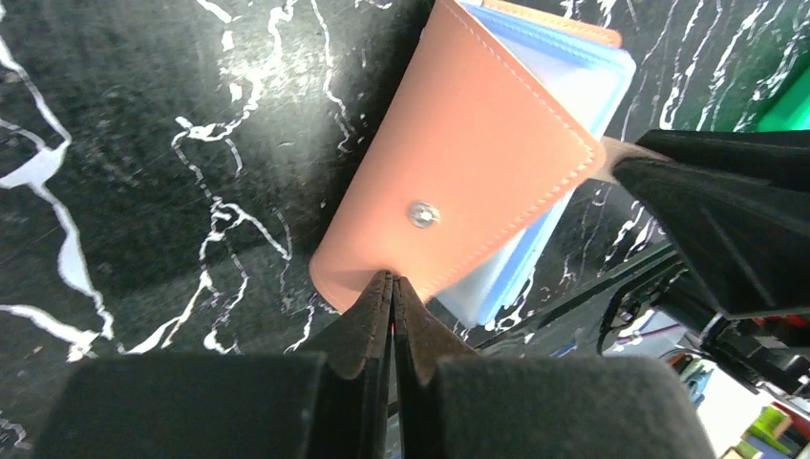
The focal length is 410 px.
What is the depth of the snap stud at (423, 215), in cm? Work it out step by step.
Physical size ≈ 1.0 cm
Edges: (409, 215), (439, 215)
Size in the image = 439 - 409 = 30 px
Depth = focal length * physical size / size in the image = 410 * 1.0 / 30 = 13.7 cm
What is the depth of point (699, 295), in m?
0.432
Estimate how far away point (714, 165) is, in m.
0.176
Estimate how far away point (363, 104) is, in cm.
15.0
